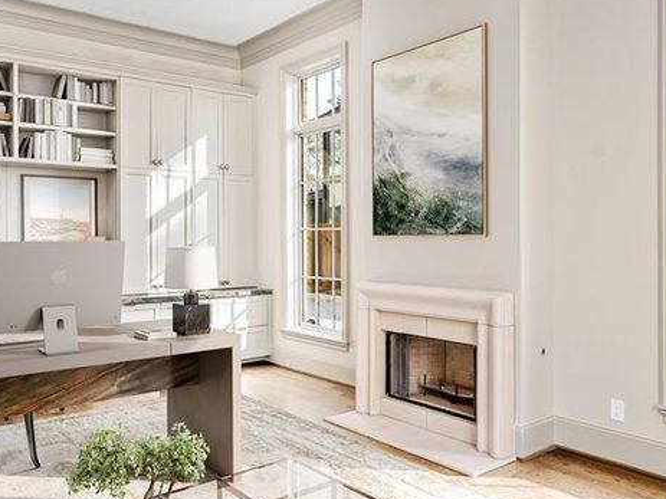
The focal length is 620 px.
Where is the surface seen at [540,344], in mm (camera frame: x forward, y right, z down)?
(3629, 1173, 540)

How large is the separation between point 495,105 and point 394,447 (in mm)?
2048

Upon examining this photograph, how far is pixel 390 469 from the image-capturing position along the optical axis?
3290 millimetres

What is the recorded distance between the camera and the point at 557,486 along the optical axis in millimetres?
3125

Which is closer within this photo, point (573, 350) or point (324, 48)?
point (573, 350)

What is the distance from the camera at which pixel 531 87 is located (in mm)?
3512

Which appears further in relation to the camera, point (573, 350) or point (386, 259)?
point (386, 259)

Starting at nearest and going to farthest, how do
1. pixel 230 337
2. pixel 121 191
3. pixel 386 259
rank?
pixel 230 337 < pixel 386 259 < pixel 121 191

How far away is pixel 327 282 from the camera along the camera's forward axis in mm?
5444

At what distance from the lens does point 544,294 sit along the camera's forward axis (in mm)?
3649

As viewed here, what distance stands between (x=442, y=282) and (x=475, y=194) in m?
0.60

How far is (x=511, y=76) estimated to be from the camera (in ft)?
11.4

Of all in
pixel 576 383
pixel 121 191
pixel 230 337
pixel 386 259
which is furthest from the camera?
pixel 121 191

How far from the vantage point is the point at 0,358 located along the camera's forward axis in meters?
2.40

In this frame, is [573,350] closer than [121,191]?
Yes

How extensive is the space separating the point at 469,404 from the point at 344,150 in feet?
7.69

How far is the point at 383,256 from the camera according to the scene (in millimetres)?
4322

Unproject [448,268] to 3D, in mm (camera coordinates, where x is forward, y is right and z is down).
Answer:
(3881, 702, 113)

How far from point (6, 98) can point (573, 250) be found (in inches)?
168

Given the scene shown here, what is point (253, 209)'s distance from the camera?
6.04 meters

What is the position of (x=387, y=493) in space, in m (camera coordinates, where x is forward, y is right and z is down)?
(2.97, 0.25, 1.16)

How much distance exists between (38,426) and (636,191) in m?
3.83

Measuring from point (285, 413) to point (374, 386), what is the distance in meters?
0.65
